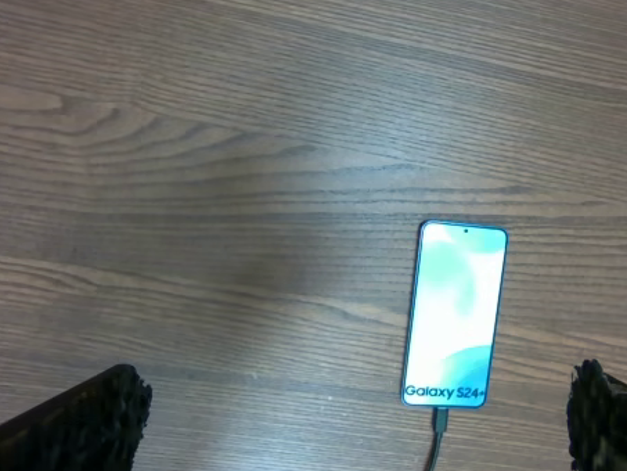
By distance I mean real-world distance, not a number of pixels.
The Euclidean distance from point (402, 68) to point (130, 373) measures 322 mm.
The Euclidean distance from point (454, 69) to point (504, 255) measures 159 mm.
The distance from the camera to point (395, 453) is 389 mm.
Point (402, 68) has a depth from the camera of 353 mm.
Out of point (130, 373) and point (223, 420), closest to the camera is point (130, 373).
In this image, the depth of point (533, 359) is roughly 383 mm.
